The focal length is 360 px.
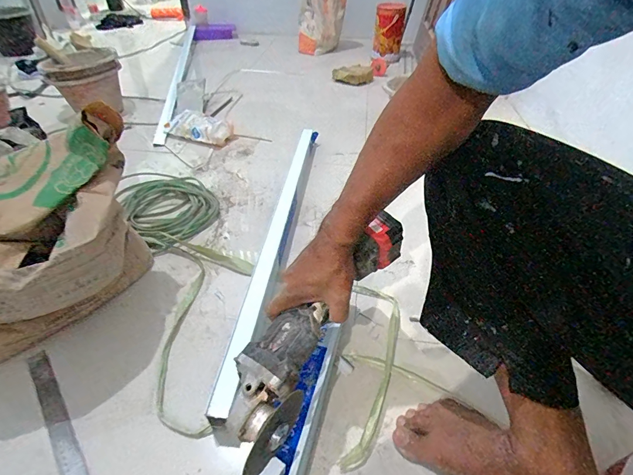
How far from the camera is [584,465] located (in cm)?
39.7

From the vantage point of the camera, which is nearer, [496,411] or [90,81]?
[496,411]

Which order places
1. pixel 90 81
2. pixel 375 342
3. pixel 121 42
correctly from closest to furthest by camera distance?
pixel 375 342 → pixel 90 81 → pixel 121 42

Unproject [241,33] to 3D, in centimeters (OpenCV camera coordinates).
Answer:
(-46.9, -127.1, 221.2)

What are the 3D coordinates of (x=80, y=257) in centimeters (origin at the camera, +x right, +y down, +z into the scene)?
(-33.3, 2.8, 50.0)

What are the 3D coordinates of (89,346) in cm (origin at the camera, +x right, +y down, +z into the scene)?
(-39.3, 18.9, 61.4)

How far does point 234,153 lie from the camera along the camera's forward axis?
46.17 inches

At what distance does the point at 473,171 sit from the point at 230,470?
1.678ft

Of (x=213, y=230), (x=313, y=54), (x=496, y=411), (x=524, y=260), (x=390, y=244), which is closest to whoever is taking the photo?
(x=524, y=260)

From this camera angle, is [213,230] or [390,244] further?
[213,230]

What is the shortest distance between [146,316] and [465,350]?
0.564m

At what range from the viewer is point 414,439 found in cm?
50.7

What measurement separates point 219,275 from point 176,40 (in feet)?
6.655

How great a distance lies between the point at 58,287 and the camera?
499 mm

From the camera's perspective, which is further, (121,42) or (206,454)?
(121,42)

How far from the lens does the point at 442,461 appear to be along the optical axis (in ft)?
1.569

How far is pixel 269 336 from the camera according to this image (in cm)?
43.0

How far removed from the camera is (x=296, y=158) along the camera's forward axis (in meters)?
1.015

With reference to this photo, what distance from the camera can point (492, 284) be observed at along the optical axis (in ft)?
1.436

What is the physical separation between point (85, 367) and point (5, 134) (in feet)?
1.749

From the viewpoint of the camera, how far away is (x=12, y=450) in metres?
0.511

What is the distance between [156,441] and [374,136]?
519mm

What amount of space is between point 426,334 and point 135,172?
918 mm
